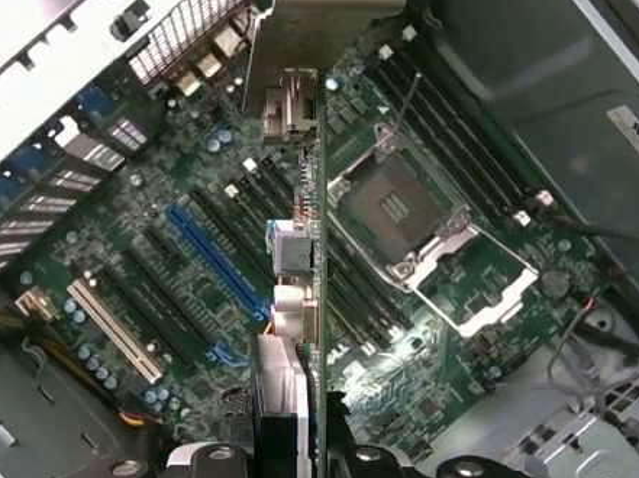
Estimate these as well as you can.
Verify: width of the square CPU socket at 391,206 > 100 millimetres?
No

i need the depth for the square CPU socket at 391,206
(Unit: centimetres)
About 39.1 centimetres from the camera.

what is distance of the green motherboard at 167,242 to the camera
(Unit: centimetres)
Somewhere near 38.9 centimetres.

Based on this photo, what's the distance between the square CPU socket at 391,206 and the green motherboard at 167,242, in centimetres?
My estimate is 15.5 centimetres.

